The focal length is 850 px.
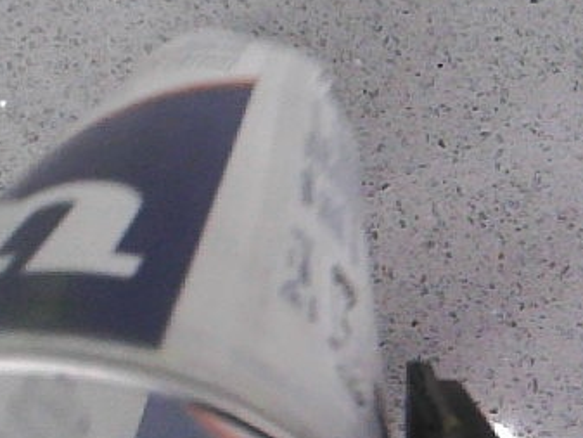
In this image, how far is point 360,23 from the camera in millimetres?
311

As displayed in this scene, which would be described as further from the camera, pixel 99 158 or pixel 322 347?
pixel 99 158

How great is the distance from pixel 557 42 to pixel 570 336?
0.108 metres

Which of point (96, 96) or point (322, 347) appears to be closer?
point (322, 347)

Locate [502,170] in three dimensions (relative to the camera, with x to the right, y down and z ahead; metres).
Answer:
(0.076, -0.018, 0.299)

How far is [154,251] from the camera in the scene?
0.103 m

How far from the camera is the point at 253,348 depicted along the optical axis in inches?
3.64

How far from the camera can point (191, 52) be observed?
28.5 cm

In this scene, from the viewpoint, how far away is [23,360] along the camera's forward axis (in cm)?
8.4

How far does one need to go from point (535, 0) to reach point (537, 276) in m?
0.103

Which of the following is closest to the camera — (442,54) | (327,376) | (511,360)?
(327,376)

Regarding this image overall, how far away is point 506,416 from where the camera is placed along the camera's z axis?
28.4 cm

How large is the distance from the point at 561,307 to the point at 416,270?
5.3cm

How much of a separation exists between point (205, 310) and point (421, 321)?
0.672 feet

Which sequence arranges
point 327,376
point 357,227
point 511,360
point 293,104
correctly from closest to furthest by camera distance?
1. point 327,376
2. point 357,227
3. point 293,104
4. point 511,360

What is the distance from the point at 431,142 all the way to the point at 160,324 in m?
0.225

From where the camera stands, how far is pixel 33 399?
0.147m

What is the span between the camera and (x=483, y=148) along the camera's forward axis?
0.301 m

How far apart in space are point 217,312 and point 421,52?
23.1 cm

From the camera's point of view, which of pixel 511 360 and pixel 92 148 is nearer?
pixel 92 148

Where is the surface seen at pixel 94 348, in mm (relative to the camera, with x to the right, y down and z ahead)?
(-19, 13, 85)

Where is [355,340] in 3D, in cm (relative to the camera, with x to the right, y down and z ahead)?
(0.8, 1.6, 11.2)

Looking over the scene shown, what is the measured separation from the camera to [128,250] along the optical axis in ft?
0.337
